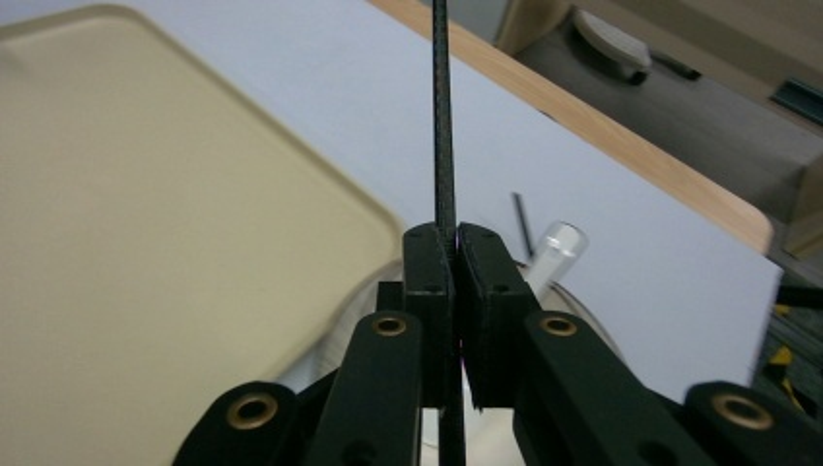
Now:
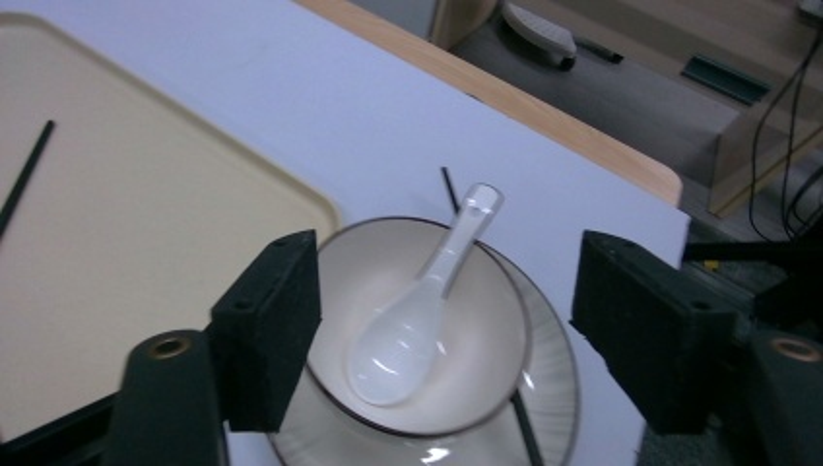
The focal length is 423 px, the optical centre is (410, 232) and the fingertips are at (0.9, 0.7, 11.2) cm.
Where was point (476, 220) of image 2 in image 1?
[555, 261]
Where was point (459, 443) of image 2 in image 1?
out of view
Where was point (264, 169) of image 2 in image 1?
[334, 179]
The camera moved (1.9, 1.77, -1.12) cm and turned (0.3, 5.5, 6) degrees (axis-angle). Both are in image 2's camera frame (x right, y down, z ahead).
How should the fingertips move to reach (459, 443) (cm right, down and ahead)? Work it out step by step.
Same point in image 1: out of view, so can't triangulate
Estimated depth ≈ 22.7 cm
Right of the camera = (x - centre x) · depth / focal length = (459 - 410) · 22.7 / 423 = 2.6 cm
Down from the camera = (y - centre y) · depth / focal length = (443 - 232) · 22.7 / 423 = 11.3 cm
From the fingertips = (right, down, depth) - fingertips = (2.6, 11.3, 22.7) - (0.9, 0.7, 11.2) = (1.7, 10.6, 11.5) cm
Would closing now pinch that exact spot? no
